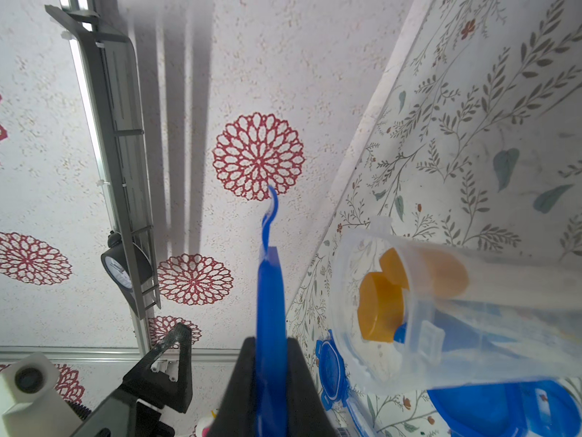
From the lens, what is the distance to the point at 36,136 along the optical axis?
0.355 m

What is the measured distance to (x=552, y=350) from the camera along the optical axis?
148mm

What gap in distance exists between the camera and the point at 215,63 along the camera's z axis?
34.5 centimetres

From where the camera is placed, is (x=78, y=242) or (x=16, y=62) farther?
(x=78, y=242)

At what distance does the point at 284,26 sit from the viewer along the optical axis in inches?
13.25

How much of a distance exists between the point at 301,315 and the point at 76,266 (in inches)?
21.57

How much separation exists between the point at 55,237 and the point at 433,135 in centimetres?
69.4

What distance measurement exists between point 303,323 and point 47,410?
486 millimetres

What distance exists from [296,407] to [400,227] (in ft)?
0.970

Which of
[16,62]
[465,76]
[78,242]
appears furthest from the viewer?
[78,242]

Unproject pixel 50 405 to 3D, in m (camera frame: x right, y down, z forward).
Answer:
(-0.192, 0.138, 0.180)

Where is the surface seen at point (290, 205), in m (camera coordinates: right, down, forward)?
(-0.003, -0.027, 0.531)

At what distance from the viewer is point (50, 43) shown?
294mm

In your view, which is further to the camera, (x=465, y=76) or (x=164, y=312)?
(x=164, y=312)

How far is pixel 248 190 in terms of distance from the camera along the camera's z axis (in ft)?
1.612

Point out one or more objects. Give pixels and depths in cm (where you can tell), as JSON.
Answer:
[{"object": "jar", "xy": [454, 322]}, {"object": "lid", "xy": [269, 295], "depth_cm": 8.9}]

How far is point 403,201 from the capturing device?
12.72 inches

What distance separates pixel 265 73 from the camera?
367 millimetres
